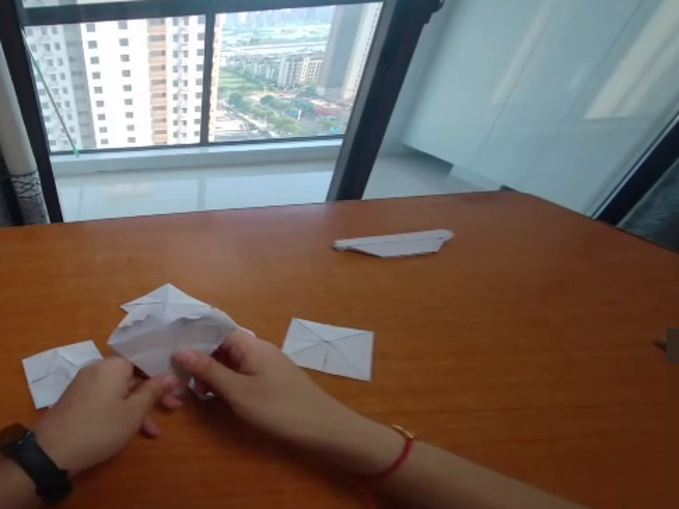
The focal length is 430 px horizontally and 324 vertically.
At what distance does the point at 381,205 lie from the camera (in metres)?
0.805

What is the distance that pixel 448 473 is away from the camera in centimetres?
30.0

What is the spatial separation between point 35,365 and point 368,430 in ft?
0.927

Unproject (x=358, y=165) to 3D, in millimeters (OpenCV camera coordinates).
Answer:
(51, -349, 1465)

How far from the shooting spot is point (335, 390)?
419mm

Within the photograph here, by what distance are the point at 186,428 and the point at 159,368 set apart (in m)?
0.069

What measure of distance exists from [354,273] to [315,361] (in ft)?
0.632

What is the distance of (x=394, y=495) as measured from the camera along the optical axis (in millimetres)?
298

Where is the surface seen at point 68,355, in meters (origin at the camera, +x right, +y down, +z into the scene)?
(-0.240, 0.134, 0.363)

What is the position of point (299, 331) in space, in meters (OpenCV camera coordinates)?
(-0.036, 0.100, 0.462)

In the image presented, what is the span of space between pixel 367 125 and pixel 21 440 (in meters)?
1.333

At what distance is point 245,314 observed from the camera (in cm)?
47.9

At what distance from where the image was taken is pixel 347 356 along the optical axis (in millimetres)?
446

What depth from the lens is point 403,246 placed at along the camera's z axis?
2.186 ft

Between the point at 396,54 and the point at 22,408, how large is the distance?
1291mm

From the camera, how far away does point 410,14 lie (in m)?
1.156

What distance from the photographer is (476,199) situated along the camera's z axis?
86.8 cm
